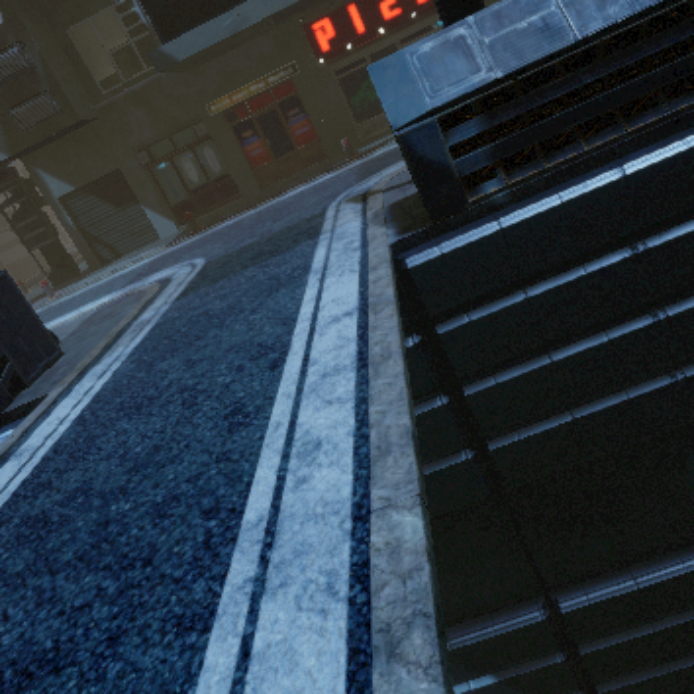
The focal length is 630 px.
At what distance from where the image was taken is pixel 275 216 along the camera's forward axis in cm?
1416

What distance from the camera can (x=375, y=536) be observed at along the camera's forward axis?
3.10 m

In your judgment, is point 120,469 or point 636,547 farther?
point 636,547

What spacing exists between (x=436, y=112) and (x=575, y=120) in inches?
64.1

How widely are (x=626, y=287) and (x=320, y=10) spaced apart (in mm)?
13991

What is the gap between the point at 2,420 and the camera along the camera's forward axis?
29.5ft

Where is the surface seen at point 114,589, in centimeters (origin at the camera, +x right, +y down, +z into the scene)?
(-135, 140, 379)

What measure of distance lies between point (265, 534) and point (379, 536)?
2.60ft

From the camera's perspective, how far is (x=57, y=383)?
9095mm

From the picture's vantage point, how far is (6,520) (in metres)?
5.46

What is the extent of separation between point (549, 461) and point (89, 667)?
6.64 m

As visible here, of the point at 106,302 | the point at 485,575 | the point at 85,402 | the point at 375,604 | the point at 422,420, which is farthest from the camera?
the point at 106,302

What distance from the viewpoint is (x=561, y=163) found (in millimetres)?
7533

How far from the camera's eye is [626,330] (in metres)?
7.74

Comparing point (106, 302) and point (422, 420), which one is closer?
point (422, 420)

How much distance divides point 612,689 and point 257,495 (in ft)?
30.2

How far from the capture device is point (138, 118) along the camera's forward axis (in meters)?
18.9

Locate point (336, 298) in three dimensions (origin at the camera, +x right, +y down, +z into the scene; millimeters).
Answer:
(-104, -534, 6783)

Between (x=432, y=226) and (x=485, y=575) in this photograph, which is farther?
(x=485, y=575)

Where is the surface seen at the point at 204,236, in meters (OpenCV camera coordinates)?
(-3.73, -2.97, 16.63)

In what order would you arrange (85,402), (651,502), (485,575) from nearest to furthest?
1. (85,402)
2. (651,502)
3. (485,575)

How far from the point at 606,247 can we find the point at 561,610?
564 centimetres

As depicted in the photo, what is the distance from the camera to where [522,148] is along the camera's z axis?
7278mm
